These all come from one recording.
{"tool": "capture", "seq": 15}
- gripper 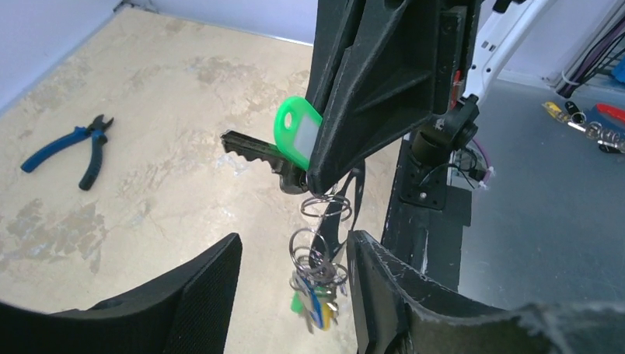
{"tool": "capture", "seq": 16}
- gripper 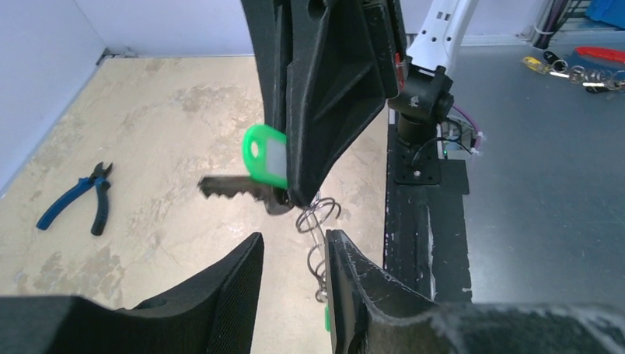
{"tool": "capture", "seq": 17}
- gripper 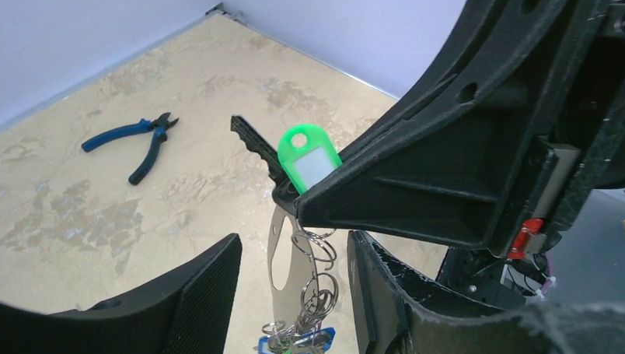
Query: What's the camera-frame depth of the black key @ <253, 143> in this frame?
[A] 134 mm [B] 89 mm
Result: A
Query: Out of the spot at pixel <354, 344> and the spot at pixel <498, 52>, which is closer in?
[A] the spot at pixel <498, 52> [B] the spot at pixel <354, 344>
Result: A
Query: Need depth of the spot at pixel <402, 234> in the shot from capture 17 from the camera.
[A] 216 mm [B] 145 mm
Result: B
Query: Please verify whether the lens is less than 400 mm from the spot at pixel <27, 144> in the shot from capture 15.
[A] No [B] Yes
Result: A
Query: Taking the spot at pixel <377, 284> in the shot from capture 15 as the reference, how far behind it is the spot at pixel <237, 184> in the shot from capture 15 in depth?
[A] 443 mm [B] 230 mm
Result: A
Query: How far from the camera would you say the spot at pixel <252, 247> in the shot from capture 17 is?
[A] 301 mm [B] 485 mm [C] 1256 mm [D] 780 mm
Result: B
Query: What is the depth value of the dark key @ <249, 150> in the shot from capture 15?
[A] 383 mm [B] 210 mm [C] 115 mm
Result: C
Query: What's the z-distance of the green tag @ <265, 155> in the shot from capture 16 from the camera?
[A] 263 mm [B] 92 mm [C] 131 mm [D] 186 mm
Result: C
